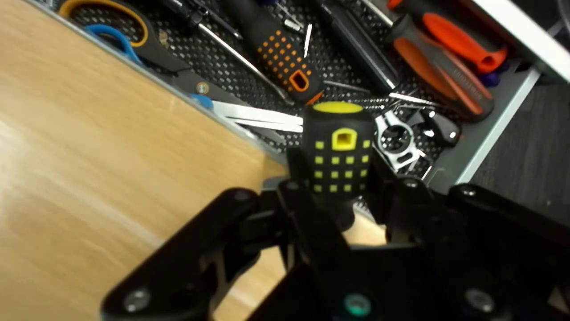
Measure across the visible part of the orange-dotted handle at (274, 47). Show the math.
Real span ≈ 3.5 cm
Edge pixels: (260, 59), (287, 37)
Span in pixels = sqrt((287 - 260)^2 + (59 - 37)^2) = 35 px
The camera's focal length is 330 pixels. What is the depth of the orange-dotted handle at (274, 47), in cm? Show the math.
Depth = focal length * real span / span in pixels = 330 * 3.5 / 35 = 33.0 cm
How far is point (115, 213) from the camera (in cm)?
17.0
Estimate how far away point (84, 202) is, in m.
0.17
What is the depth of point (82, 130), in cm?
16.7
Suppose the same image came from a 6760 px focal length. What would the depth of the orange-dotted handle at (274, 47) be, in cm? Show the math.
Depth = focal length * real span / span in pixels = 6760 * 3.5 / 35 = 676.0 cm
